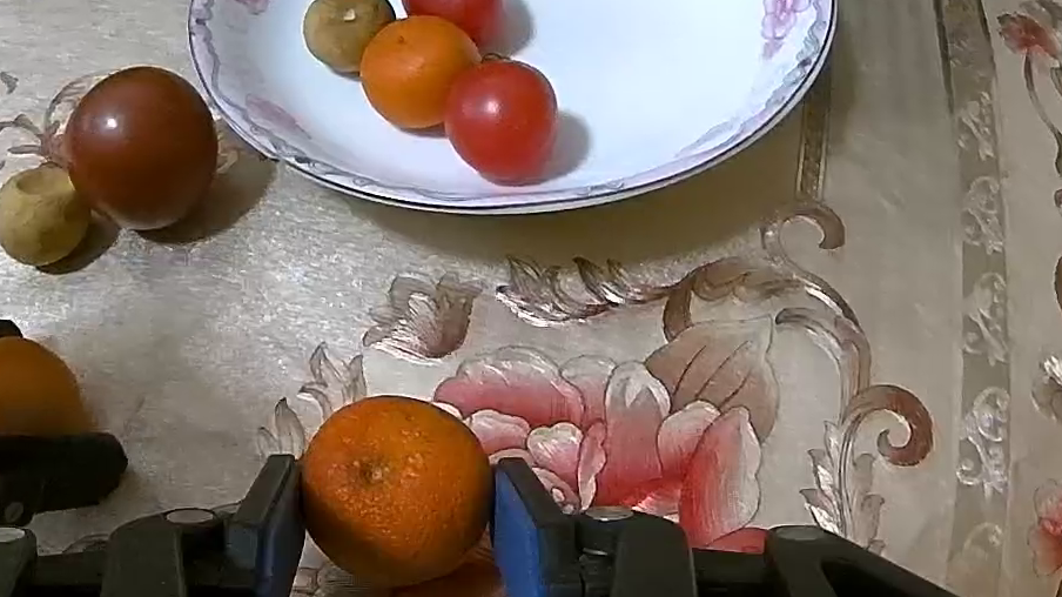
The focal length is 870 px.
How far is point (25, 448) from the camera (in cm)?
16.3
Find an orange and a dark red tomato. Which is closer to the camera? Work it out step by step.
Orange: pixel (397, 480), depth ≈ 12.8 cm
Dark red tomato: pixel (502, 109), depth ≈ 19.8 cm
Depths: 12.8 < 19.8
Closer to the camera: orange
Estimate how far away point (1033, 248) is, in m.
0.19
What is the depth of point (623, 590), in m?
0.08
